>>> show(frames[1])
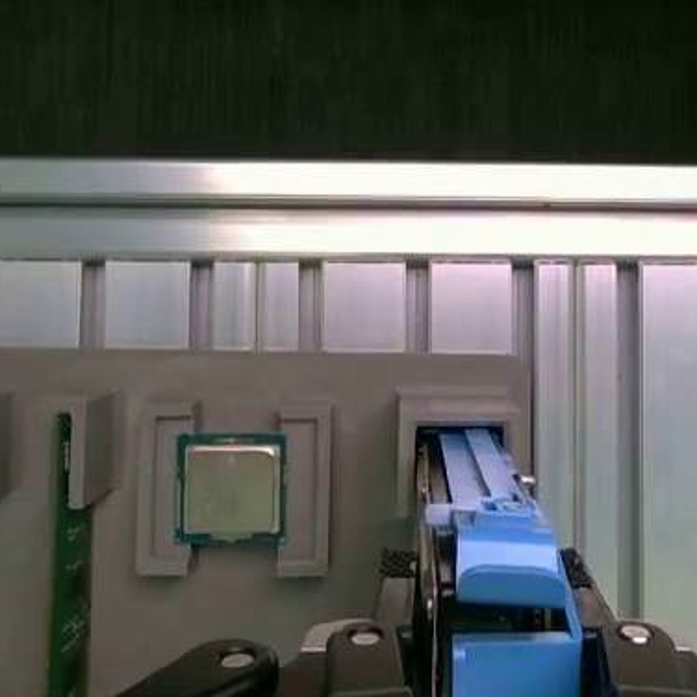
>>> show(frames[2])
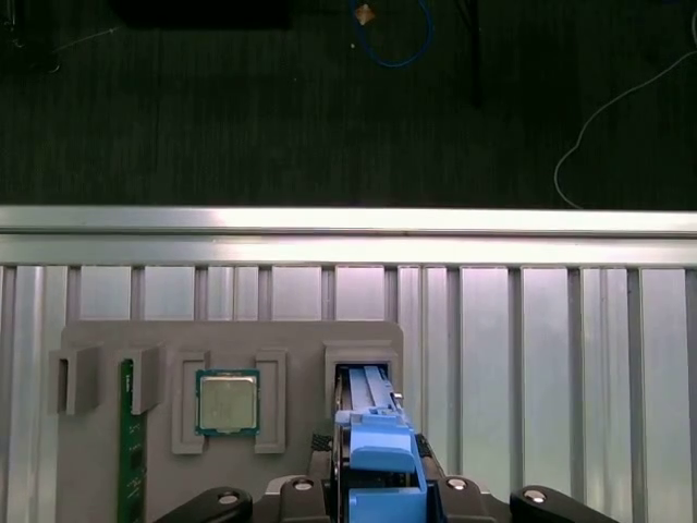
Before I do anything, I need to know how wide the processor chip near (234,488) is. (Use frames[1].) 36 millimetres
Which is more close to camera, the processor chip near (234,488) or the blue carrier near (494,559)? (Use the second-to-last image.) the blue carrier
